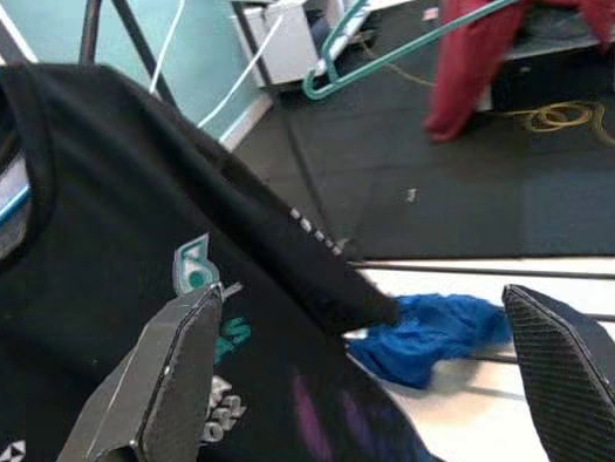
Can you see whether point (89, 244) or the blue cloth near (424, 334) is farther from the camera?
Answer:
the blue cloth near (424, 334)
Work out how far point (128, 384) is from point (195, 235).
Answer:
10.1 in
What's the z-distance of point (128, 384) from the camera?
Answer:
3.1 in
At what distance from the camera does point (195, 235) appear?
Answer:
13.0 in
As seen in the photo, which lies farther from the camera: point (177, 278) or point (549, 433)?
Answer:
point (177, 278)
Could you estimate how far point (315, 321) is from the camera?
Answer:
16.6 in
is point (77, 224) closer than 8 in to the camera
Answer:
no
